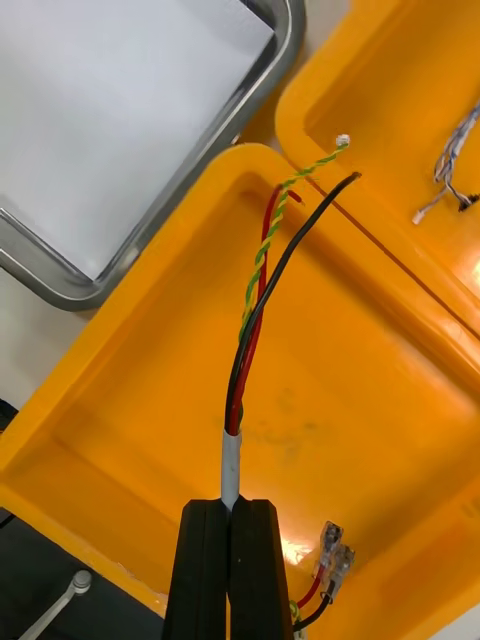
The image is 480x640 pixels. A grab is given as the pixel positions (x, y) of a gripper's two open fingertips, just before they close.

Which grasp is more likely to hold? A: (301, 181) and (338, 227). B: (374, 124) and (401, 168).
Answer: A

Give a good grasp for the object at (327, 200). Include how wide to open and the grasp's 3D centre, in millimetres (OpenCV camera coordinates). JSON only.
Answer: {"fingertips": [[311, 178], [342, 218]], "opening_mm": 26, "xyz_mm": [50, -63, 206]}

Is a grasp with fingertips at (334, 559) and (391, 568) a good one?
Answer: No

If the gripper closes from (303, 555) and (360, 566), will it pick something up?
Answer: Yes

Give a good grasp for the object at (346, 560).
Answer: [[284, 570], [378, 543]]

